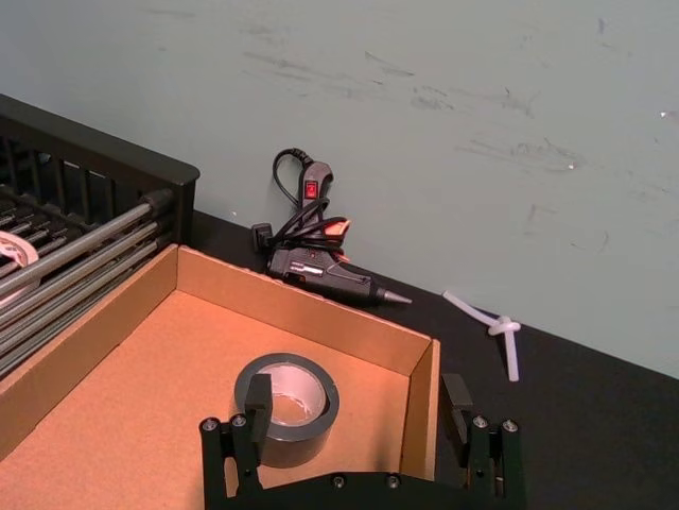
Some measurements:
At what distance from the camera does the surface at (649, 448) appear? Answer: roughly 305 mm
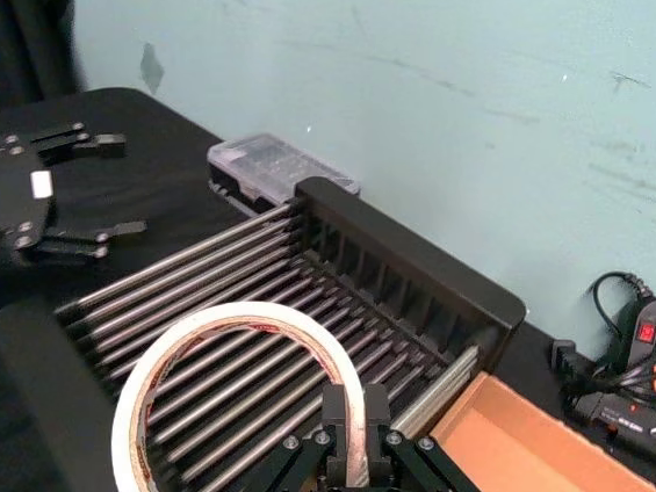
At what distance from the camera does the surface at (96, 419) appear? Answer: roughly 224 mm
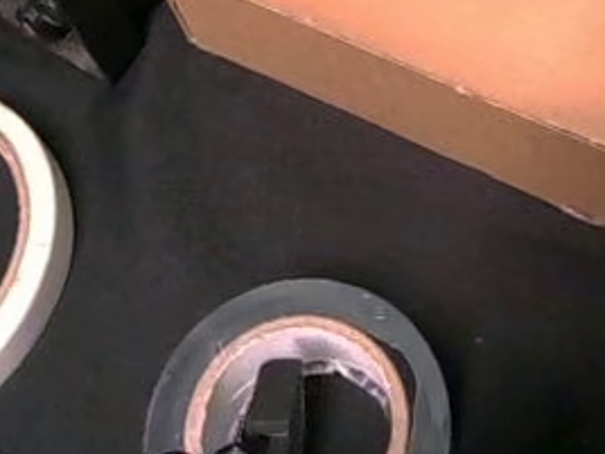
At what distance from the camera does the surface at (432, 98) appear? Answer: roughly 198 mm
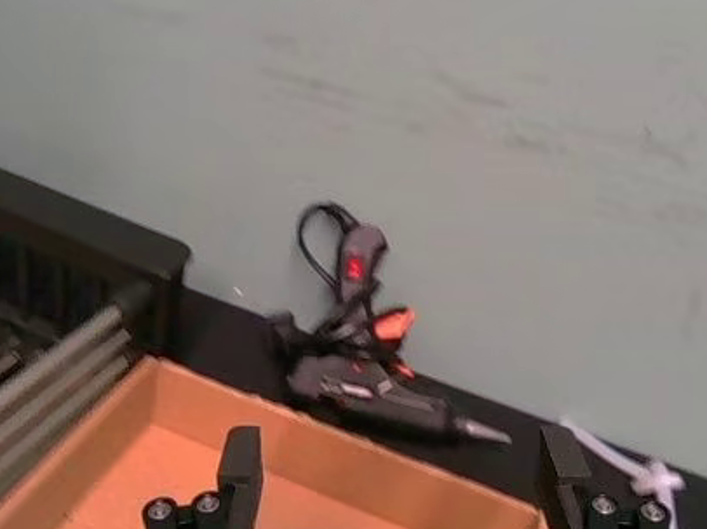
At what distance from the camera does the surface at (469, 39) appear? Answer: roughly 334 mm
